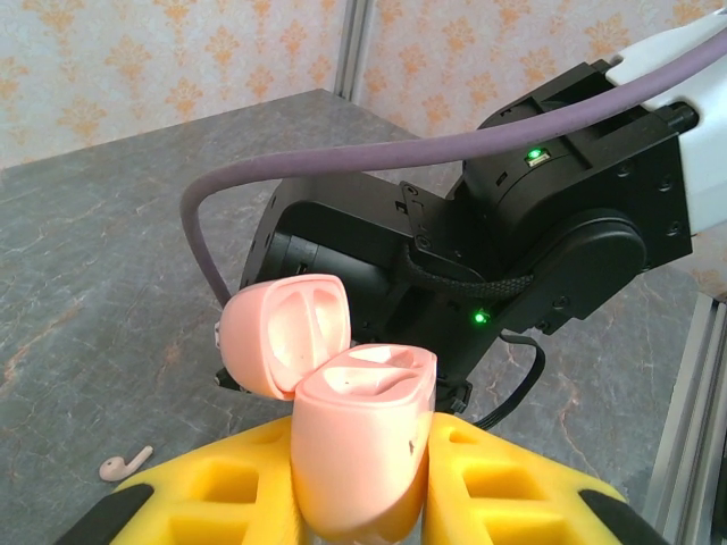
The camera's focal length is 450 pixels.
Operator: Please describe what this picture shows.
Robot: A gripper with yellow fingers holds an open pink case above a grey marbled surface, with a black and white robot arm behind it and a patterned wall in the background.
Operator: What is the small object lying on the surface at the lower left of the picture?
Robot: It is a pale pink wireless earbud.
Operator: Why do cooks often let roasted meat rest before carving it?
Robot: Resting helps the meat hold on to more of its juices when it is cut.
Operator: depth of point x=390, y=109
A rough figure will do.
Robot: 86 cm.
Operator: Tell me how far into the scene the salmon-pink charging case @ x=364, y=449 sits, measured from the camera. A rough figure will do.
Robot: 7 cm.
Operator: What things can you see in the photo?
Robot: Earbud case, earbud, yellow gripper fingers, black robot arm, purple cable, grey tabletop, patterned wall.
Operator: How far from the camera would you say point x=230, y=476 is? A rough figure will do.
Robot: 7 cm.
Operator: Check the photo: how much farther is the point @ x=123, y=463 than point x=602, y=86? A rough figure will do.
Robot: 12 cm.
